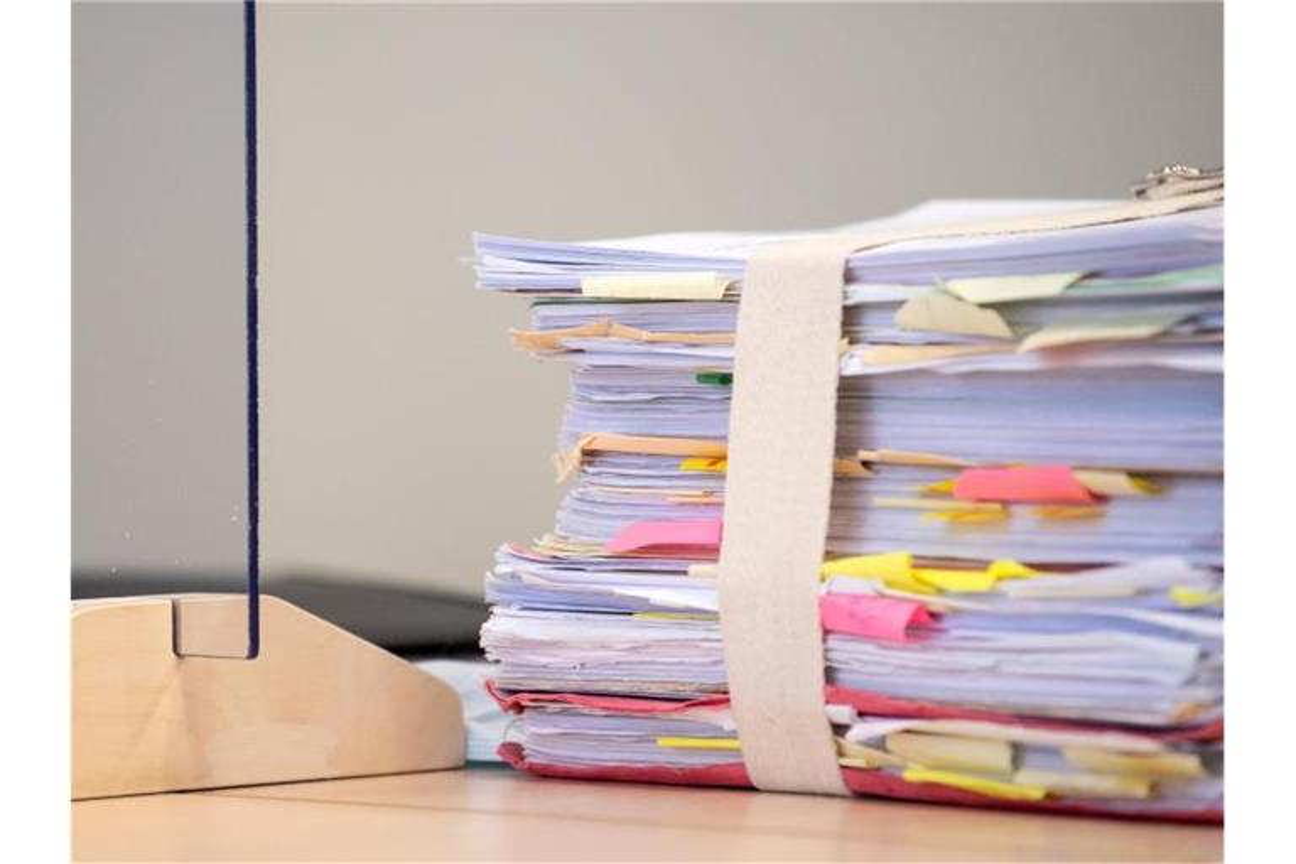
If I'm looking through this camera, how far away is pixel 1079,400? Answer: 108.8 cm
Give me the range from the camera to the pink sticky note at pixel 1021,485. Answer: 109.3 cm
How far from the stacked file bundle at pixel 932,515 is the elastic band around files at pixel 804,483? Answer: 5.1 cm
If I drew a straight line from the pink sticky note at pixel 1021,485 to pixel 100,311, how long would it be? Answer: 40.3 cm
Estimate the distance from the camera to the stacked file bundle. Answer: 112.3 cm
